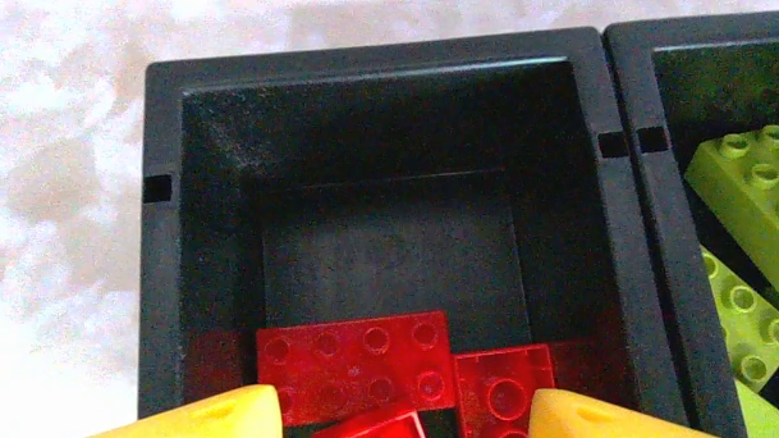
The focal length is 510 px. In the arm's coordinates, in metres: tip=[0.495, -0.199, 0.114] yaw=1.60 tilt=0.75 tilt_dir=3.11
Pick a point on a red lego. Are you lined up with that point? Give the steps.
Red lego: pixel (339, 369)
Where the gripper would land, going straight down: (394, 402)
Gap right in the image: about -0.018 m
Gap up in the image: about 0.010 m
Image right, in the arm's axes = (cos(yaw), sin(yaw)) = (cos(1.60), sin(1.60)) = (-0.029, 1.000)
Image up, in the arm's axes = (-sin(yaw), cos(yaw)) = (-1.000, -0.029)
Move = gap right * image right + gap up * image up = -0.018 * (-0.029, 1.000) + 0.010 * (-1.000, -0.029) = (-0.009, -0.018) m
New position = tip + move = (0.495, -0.199) + (-0.009, -0.018) = (0.486, -0.217) m
Distance to move = sqrt((-0.009)^2 + (-0.018)^2) = 0.02012 m
Lined up (within 0.02 m)? 0.02012 >= 0.02, so no
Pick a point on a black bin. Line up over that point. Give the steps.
Black bin: pixel (453, 177)
Where the gripper would land, going straight down: (394, 402)
Gap right in the image: about 0.023 m
Gap up in the image: about 0.084 m
Image right, in the arm's axes = (cos(yaw), sin(yaw)) = (cos(1.60), sin(1.60)) = (-0.029, 1.000)
Image up, in the arm's axes = (-sin(yaw), cos(yaw)) = (-1.000, -0.029)
Move = gap right * image right + gap up * image up = 0.023 * (-0.029, 1.000) + 0.084 * (-1.000, -0.029) = (-0.085, 0.021) m
New position = tip + move = (0.495, -0.199) + (-0.085, 0.021) = (0.410, -0.178) m
Distance to move = sqrt((-0.085)^2 + 0.021^2) = 0.088 m
Lined up before the move (within 0.02 m)? 0.088 >= 0.02, so no
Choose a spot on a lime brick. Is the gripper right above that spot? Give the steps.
Lime brick: pixel (757, 181)
Where the gripper would land, going straight down: (394, 402)
Gap right in the image: about 0.124 m
Gap up in the image: about 0.071 m
Image right, in the arm's axes = (cos(yaw), sin(yaw)) = (cos(1.60), sin(1.60)) = (-0.029, 1.000)
Image up, in the arm's axes = (-sin(yaw), cos(yaw)) = (-1.000, -0.029)
Move = gap right * image right + gap up * image up = 0.124 * (-0.029, 1.000) + 0.071 * (-1.000, -0.029) = (-0.075, 0.122) m
New position = tip + move = (0.495, -0.199) + (-0.075, 0.122) = (0.420, -0.077) m
Distance to move = sqrt((-0.075)^2 + 0.122^2) = 0.143 m
Lined up (within 0.02 m)? 0.143 >= 0.02, so no
